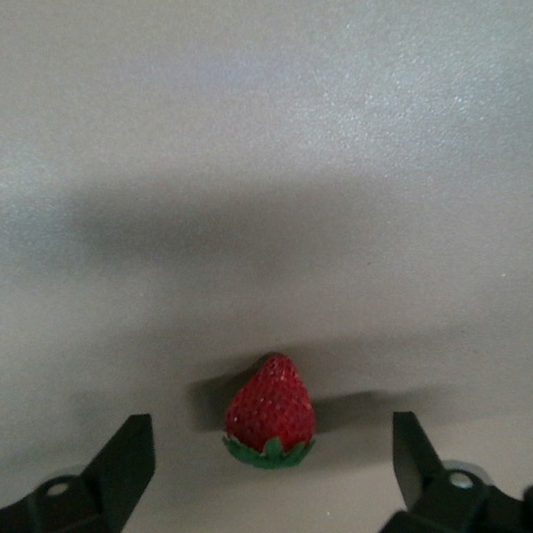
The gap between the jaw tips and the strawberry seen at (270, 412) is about 3.0 cm.
